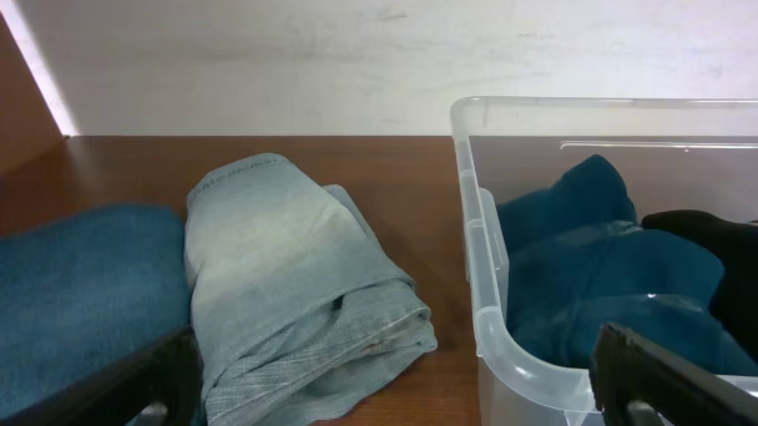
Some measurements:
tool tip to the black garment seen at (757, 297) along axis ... 117 mm.
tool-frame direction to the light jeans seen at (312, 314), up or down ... Down.
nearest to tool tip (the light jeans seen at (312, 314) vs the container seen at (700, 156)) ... The light jeans.
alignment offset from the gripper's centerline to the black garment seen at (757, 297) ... Right by 210 mm; down by 81 mm.
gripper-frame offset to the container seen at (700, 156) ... Right by 266 mm; down by 47 mm; forward by 268 mm.
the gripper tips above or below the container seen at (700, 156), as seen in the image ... Below.
